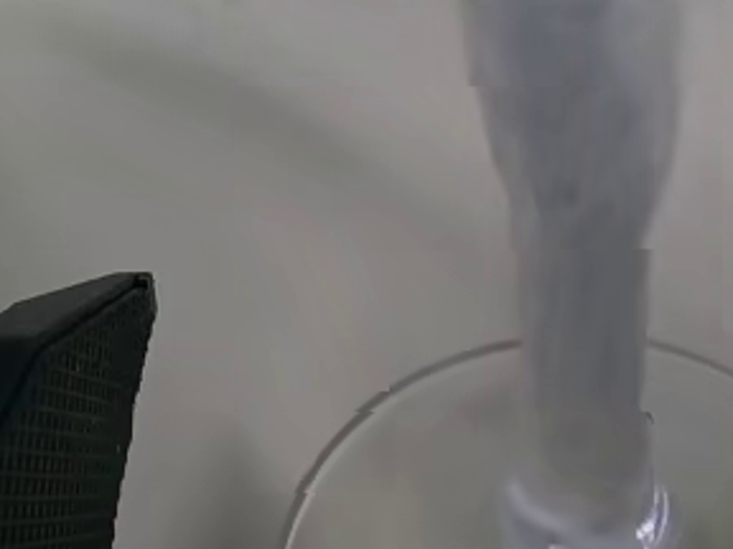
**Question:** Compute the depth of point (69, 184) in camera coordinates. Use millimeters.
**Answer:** About 183 millimeters.

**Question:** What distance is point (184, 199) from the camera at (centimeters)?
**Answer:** About 17 centimeters.

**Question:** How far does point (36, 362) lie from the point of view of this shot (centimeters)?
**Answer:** About 7 centimeters.

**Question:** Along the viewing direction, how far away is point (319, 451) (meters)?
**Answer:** About 0.13 meters.

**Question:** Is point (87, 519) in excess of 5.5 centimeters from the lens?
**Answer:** Yes.

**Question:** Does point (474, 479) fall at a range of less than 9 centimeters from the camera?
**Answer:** No.

